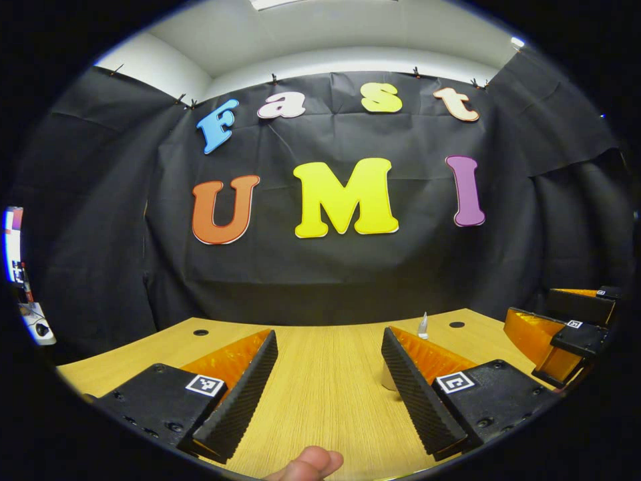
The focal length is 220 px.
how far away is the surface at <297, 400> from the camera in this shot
229 mm

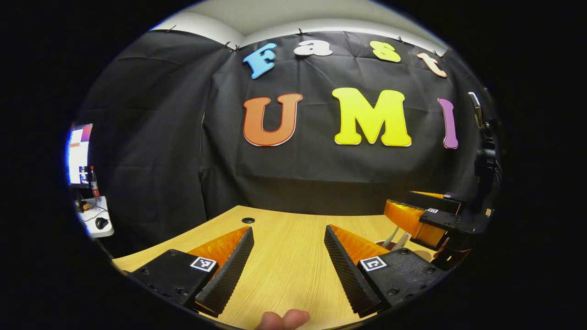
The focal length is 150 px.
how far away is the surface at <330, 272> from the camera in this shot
225 mm

